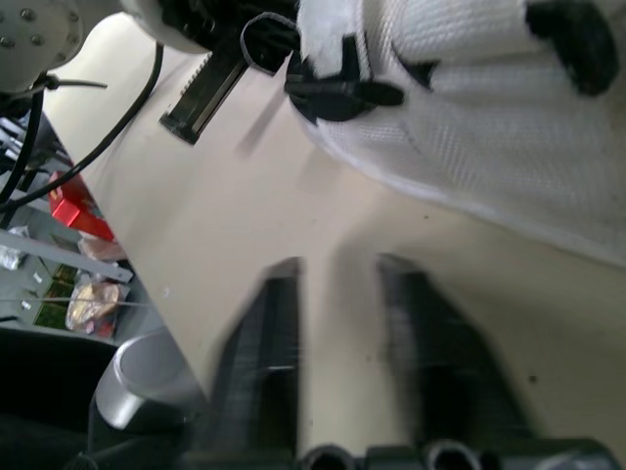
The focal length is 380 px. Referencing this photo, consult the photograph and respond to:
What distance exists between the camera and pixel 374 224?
0.13 metres

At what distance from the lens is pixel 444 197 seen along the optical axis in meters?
0.12

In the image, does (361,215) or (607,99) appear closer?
(607,99)

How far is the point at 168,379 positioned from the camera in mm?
319

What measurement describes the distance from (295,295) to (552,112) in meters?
0.06

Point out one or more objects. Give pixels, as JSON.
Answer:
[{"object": "white strap", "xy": [469, 31]}]

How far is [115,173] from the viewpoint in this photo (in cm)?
25.8

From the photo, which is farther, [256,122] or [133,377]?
[133,377]

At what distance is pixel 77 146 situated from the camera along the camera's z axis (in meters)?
0.31

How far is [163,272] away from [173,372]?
0.17 metres

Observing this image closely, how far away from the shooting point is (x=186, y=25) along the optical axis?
0.15 meters

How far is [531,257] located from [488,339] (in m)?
0.04

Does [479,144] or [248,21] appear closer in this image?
[479,144]

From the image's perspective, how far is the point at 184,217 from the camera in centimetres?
19.8

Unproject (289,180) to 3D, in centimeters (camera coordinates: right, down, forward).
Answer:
(-1.1, -2.5, 16.6)

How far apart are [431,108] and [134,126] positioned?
0.25 metres

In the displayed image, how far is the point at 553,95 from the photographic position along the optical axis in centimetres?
6.2

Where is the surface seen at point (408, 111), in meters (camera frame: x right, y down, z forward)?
(0.021, -0.028, 0.084)
